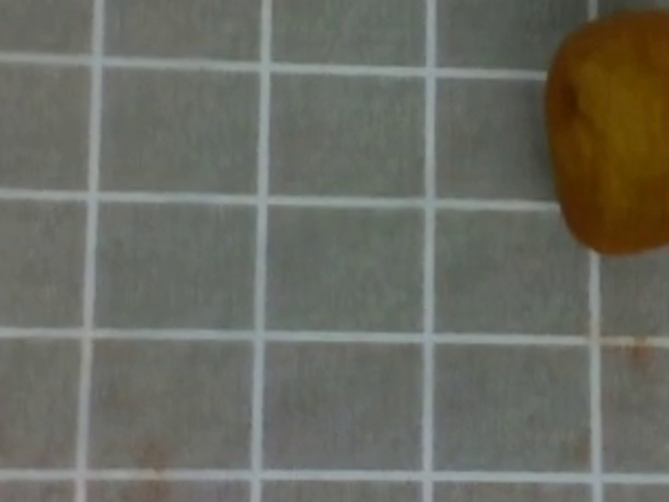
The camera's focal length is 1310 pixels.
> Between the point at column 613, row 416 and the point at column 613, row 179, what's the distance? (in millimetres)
80
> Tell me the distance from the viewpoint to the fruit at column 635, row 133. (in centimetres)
35.4
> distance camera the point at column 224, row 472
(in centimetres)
38.0
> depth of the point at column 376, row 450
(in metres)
0.386
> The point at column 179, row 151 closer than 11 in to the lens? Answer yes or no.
no
